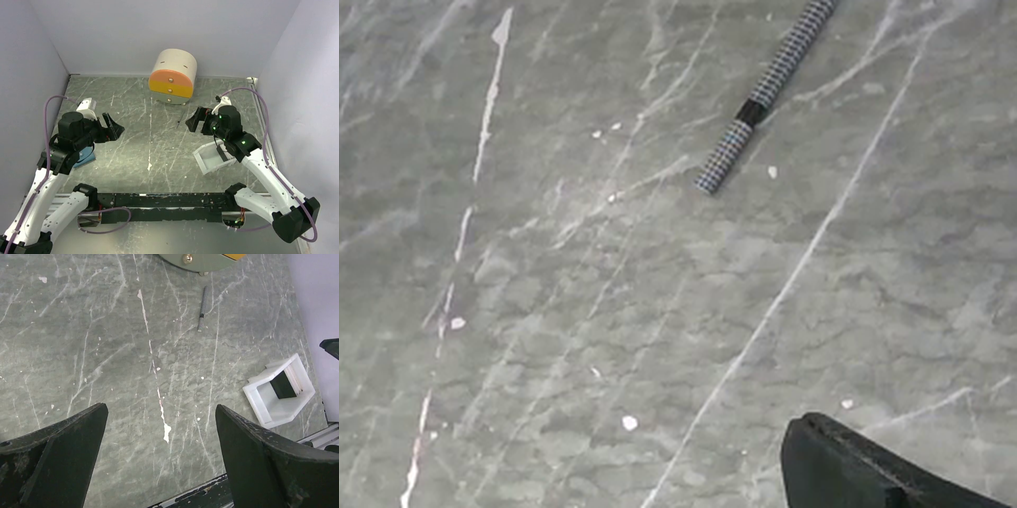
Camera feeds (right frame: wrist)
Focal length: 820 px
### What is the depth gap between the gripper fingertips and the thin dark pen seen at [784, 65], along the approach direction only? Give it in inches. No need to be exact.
10 inches in the pointing direction.

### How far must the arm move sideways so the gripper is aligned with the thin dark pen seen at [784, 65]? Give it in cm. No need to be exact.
Approximately 10 centimeters right.

